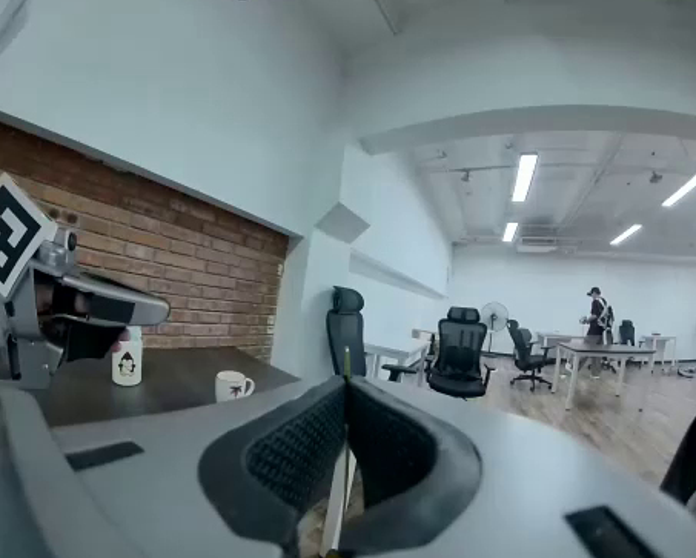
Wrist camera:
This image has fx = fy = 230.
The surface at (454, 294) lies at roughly sixteen feet from the camera.
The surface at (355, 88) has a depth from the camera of five feet.
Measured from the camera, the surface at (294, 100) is four feet away.
